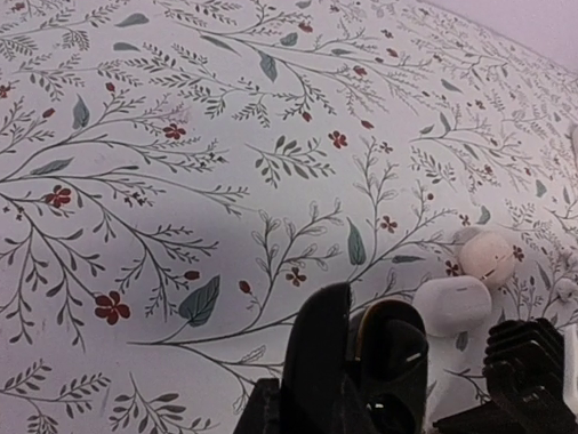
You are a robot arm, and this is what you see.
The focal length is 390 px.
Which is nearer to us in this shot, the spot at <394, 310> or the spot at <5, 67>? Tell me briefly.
It looks like the spot at <394, 310> is nearer.

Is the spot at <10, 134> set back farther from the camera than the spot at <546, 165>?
no

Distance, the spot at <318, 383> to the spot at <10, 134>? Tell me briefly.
Straight line: 24.8 cm.

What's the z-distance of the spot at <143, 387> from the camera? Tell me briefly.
Estimated at 17.7 cm.

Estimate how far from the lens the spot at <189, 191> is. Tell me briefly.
I'd say 23.9 cm.

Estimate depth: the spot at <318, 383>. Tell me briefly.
About 8.5 cm.

